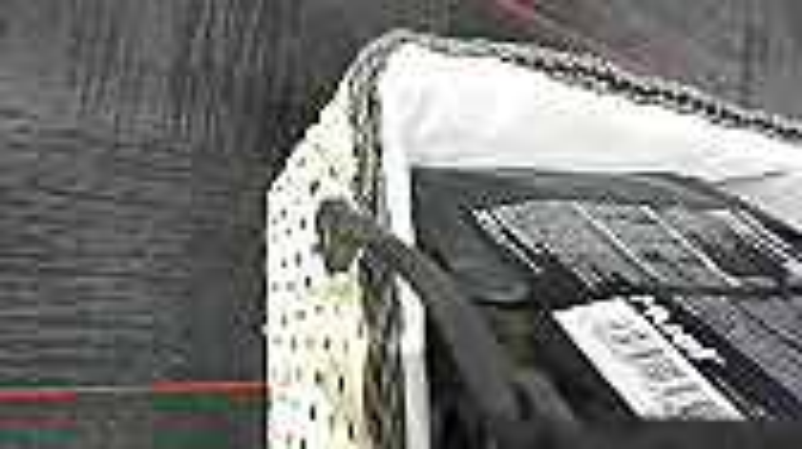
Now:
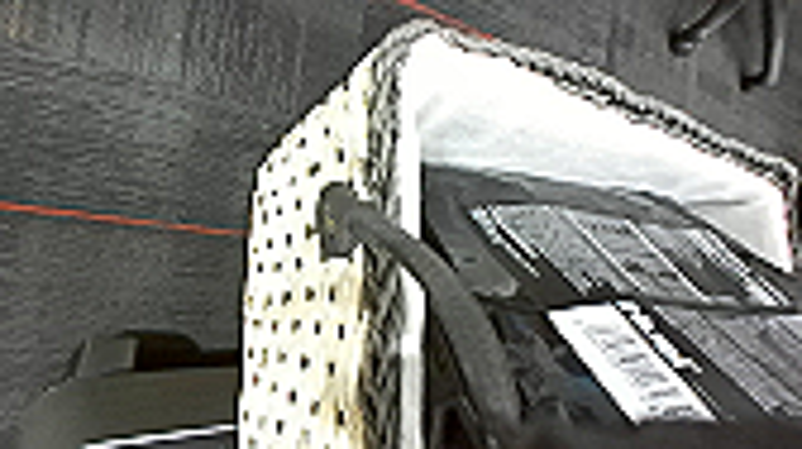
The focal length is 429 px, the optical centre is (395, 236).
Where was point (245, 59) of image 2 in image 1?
[277, 97]
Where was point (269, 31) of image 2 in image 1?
[314, 50]
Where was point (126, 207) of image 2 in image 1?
[71, 369]
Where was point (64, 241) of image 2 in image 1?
out of view
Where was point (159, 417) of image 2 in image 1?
out of view
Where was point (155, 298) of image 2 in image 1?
out of view
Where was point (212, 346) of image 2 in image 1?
out of view
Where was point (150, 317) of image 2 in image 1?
out of view
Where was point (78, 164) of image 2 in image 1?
out of view
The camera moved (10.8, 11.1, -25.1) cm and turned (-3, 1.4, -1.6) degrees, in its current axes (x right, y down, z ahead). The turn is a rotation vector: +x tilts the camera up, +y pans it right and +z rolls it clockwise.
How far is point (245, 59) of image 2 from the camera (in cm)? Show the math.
Match in image 1: (277, 97)
Lens distortion: small
Corrected for the turn = (277, 97) rotated by (3, -1.4, 1.6) degrees = (268, 67)
Parallax in x = 268 - 245 = 23 px
Pixels from centre = 268 - 395 = -127 px
Depth = (focal length * move right - pixels from centre * move ahead) / parallax = (429 * 10.8 - (-127) * (-25.1)) / 23 = (4633.2 - 3187.7) / 23 = 1445.5 / 23 = 62.8 cm
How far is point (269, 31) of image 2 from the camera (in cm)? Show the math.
Match in image 1: (314, 50)
Lens distortion: small
Corrected for the turn = (314, 50) rotated by (3, -1.4, 1.6) degrees = (307, 19)
Parallax in x = 307 - 269 = 38 px
Pixels from centre = 307 - 395 = -88 px
Depth = (focal length * move right - pixels from centre * move ahead) / parallax = (429 * 10.8 - (-88) * (-25.1)) / 38 = (4633.2 - 2208.8) / 38 = 2424.4 / 38 = 63.8 cm
